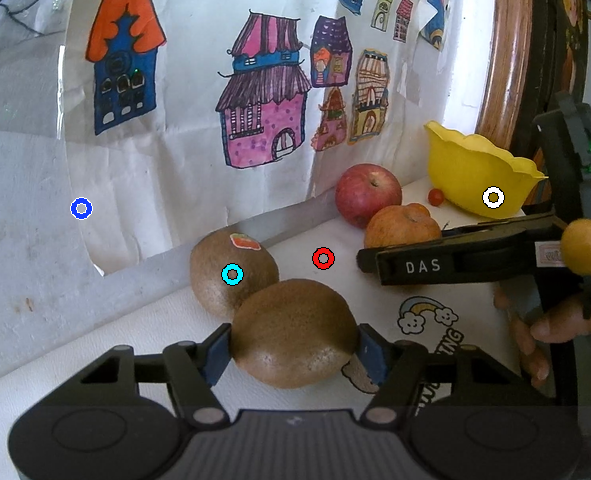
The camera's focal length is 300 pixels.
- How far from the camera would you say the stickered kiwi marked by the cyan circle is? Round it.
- The camera is 0.16 metres from the stickered kiwi marked by the cyan circle.
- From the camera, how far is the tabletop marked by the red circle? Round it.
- It's about 0.24 metres away.
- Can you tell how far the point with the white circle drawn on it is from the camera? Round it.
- It's about 0.32 metres away.
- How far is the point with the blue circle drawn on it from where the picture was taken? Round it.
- Roughly 0.12 metres from the viewpoint.
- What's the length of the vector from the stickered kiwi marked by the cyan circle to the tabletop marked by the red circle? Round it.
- 0.10 metres or so.
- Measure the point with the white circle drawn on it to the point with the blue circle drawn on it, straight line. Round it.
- About 0.42 metres.
